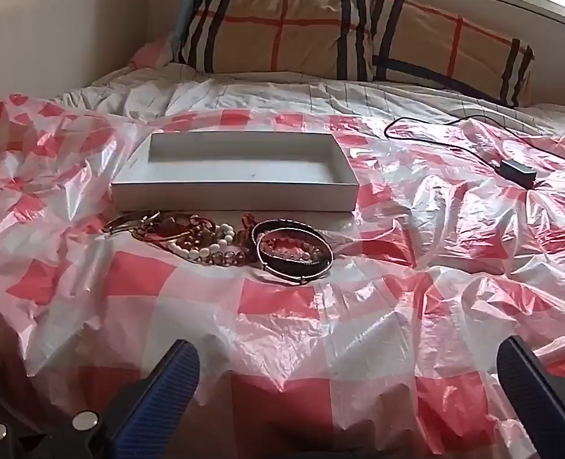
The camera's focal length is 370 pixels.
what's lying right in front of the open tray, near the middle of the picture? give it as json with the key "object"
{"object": "bracelets"}

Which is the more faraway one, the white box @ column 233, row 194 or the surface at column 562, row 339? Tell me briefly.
The white box @ column 233, row 194, by depth.

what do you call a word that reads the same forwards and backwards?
it's called a palindrome, like 'level'.

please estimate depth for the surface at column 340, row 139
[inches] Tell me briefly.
Close to 25 in.

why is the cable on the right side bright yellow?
it's not yellow, the cable on the right is black.

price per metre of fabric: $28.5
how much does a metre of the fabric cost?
$28.5 per metre

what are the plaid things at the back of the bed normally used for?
resting your head on

